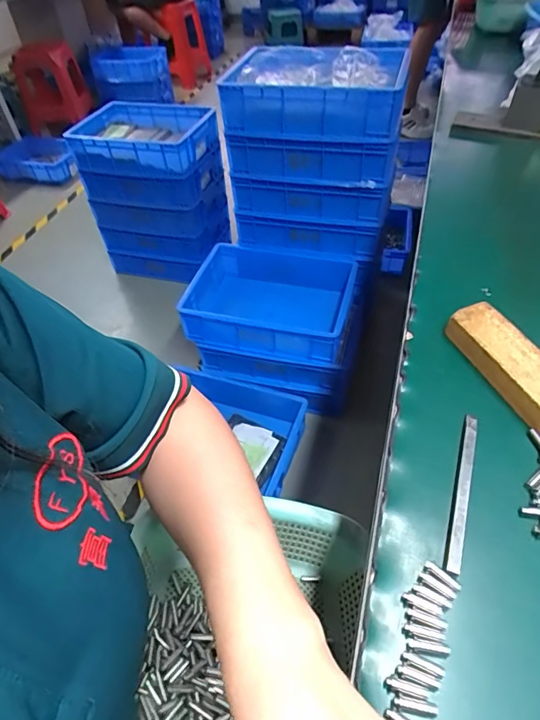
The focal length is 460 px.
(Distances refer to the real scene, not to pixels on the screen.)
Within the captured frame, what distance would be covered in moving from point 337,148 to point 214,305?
1.512 feet

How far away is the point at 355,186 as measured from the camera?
1080mm

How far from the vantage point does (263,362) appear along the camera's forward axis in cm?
116.7

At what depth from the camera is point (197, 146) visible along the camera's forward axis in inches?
55.71

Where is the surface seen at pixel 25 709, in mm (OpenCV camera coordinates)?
(-95, 136, 177)

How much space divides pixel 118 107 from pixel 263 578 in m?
1.674

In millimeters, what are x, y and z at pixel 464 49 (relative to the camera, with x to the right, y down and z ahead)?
(505, -808, 1185)

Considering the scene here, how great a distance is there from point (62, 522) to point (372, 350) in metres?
1.654

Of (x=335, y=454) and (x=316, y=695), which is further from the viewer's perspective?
(x=335, y=454)

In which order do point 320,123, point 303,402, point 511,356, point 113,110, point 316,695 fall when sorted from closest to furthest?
point 316,695 → point 511,356 → point 320,123 → point 303,402 → point 113,110

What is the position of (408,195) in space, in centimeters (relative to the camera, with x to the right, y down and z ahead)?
(55.2, -65.7, 182.2)

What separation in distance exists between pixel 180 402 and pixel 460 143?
2.093ft

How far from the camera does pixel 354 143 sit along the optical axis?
1.006 meters

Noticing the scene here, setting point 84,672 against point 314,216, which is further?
point 314,216

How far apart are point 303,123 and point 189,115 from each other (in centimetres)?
64.1

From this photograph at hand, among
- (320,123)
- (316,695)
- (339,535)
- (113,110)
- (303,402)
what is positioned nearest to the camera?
(316,695)

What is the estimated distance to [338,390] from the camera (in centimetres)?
115.5

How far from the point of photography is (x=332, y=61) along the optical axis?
1.092 m

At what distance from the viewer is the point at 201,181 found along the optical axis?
1.505 metres

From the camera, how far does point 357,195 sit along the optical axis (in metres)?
1.099

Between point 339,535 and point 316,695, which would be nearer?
point 316,695

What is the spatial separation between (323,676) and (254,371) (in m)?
1.008

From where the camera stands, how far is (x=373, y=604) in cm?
26.3
